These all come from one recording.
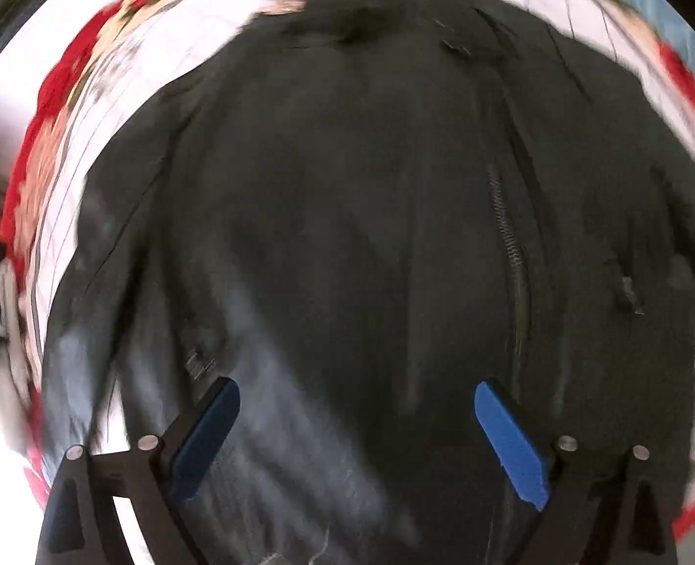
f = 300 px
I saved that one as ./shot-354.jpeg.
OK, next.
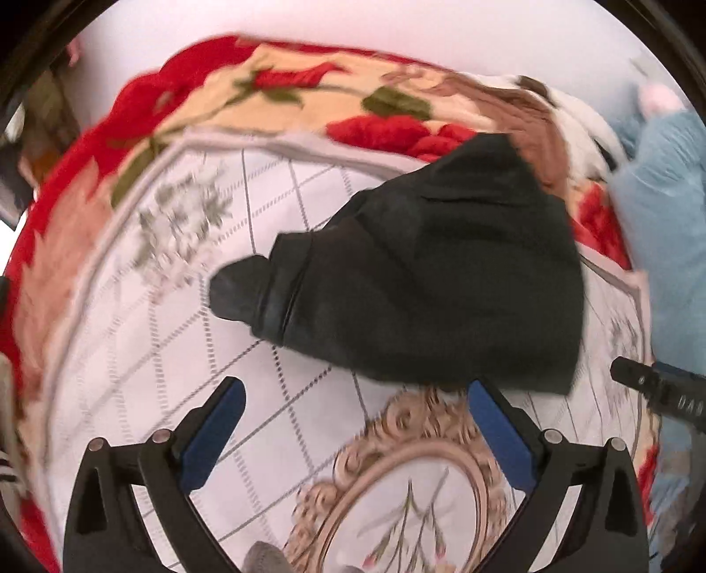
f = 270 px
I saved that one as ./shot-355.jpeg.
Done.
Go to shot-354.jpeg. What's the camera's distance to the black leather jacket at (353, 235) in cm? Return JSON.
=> {"estimate_cm": 18.3}
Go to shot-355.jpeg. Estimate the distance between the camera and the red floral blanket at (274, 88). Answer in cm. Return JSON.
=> {"estimate_cm": 32.9}
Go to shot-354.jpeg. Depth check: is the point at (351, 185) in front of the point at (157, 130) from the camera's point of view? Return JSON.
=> {"estimate": true}
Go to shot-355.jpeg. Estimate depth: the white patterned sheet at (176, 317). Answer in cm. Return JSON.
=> {"estimate_cm": 19.3}
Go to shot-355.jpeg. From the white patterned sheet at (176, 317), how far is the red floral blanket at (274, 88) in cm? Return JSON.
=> {"estimate_cm": 38.1}
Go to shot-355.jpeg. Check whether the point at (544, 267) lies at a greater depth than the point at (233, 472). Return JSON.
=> {"estimate": true}
